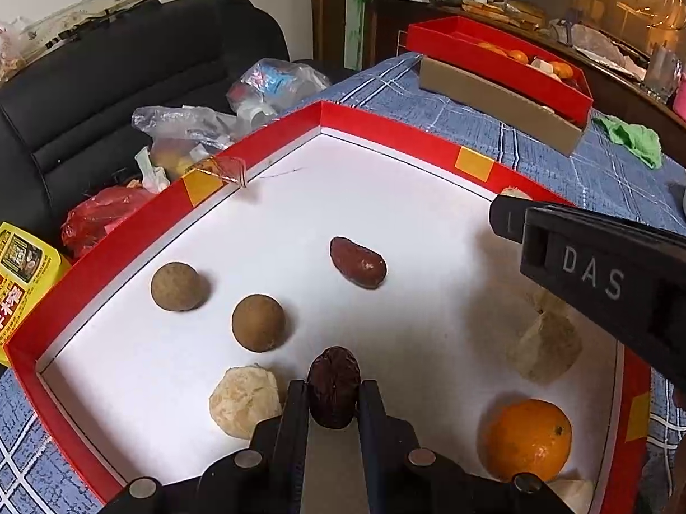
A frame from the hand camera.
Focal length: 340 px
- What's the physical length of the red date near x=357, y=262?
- 0.029 metres
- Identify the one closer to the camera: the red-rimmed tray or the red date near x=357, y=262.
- the red date
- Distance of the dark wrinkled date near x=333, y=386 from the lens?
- 0.114 metres
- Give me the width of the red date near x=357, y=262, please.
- 0.017 metres
